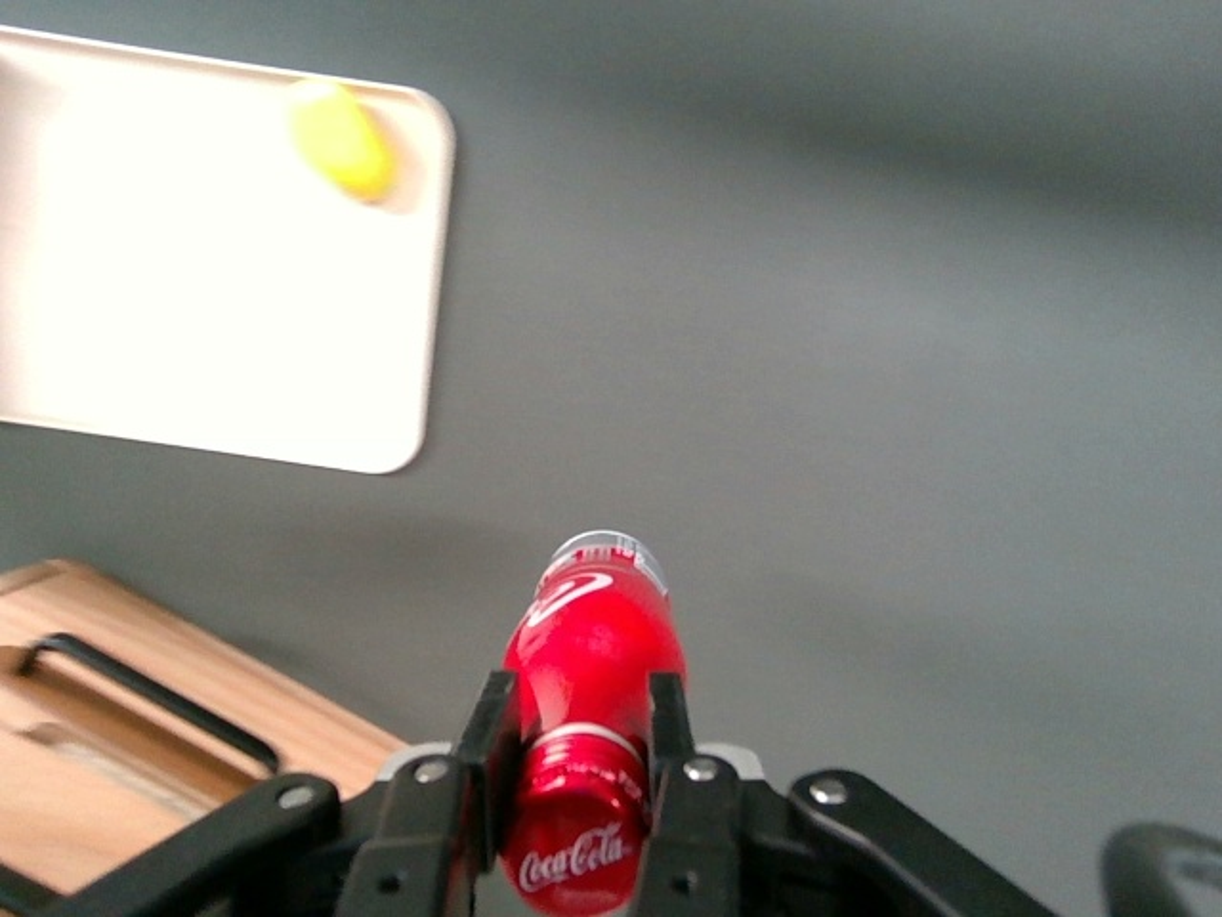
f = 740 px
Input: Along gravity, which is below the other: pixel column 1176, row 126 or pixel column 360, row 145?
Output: Pixel column 1176, row 126
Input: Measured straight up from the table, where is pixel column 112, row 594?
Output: 1.7cm
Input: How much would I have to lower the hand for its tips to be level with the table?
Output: 38.6cm
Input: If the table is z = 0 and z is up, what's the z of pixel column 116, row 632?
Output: 4.7cm
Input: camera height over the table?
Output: 53.2cm
